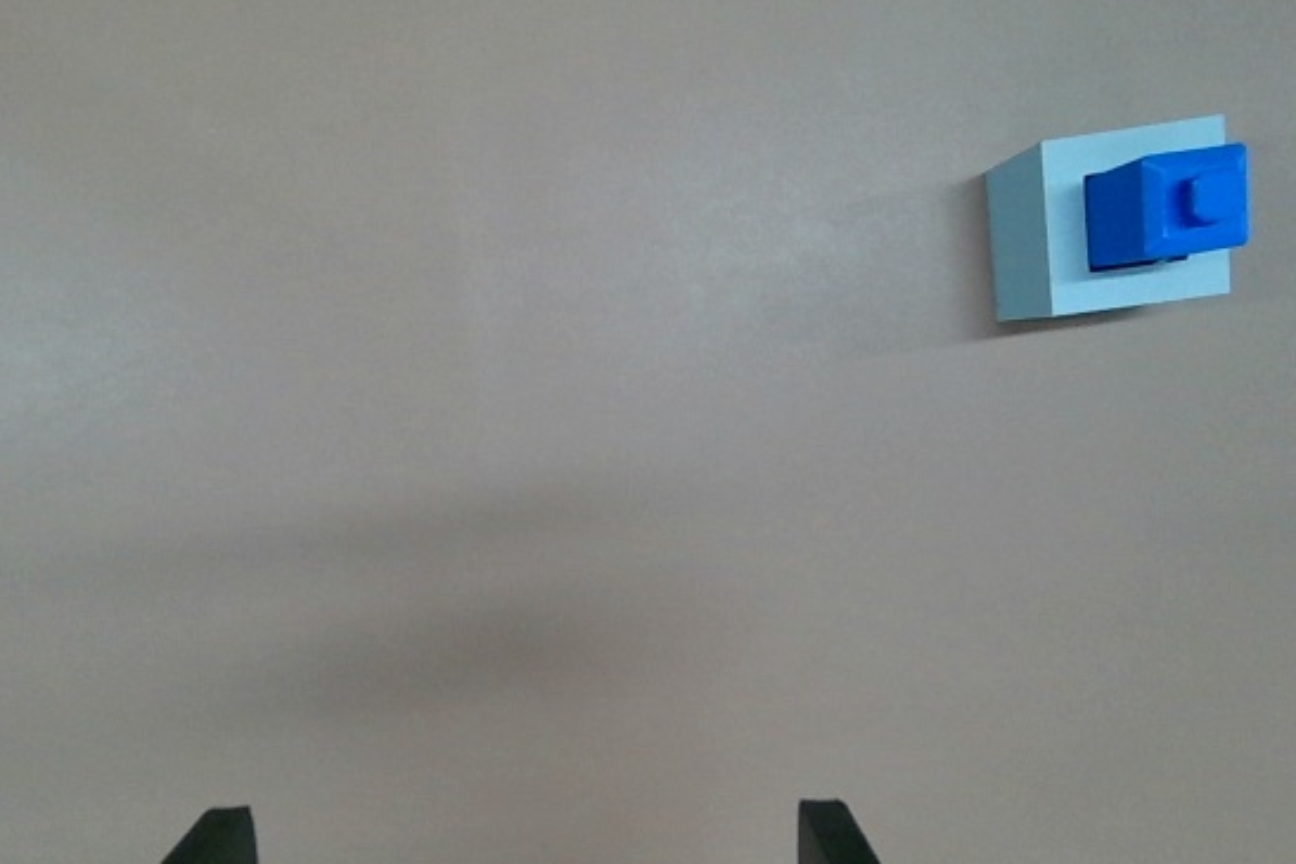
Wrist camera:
<question>Does the width of the small bright-blue plastic block @ (1176, 204) exceed 2 centimetres? True or false?</question>
<answer>True.</answer>
<question>I want to know how far the small bright-blue plastic block @ (1176, 204) is from the camera. Answer in a sentence.</question>
<answer>The depth of the small bright-blue plastic block @ (1176, 204) is 41.6 centimetres.</answer>
